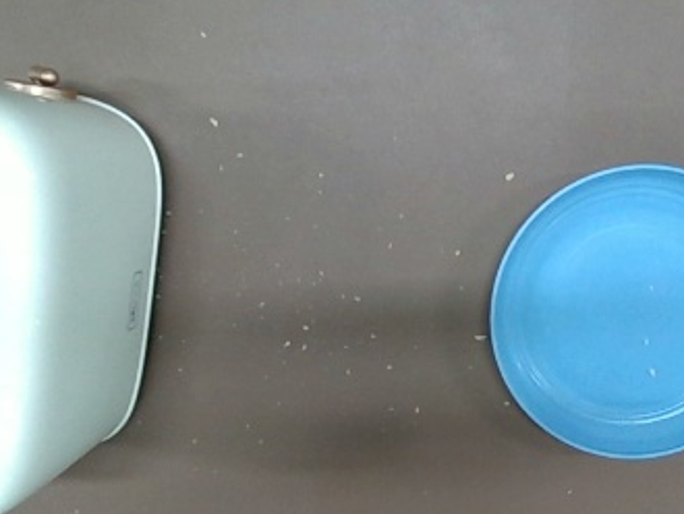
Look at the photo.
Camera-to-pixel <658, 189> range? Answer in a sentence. In this image, the depth of pixel <658, 189> is roughly 0.506 m.
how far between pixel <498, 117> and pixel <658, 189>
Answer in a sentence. The straight-line distance between pixel <498, 117> and pixel <658, 189> is 0.115 m.
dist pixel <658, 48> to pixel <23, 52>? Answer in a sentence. The estimated distance from pixel <23, 52> to pixel <658, 48> is 0.411 m.
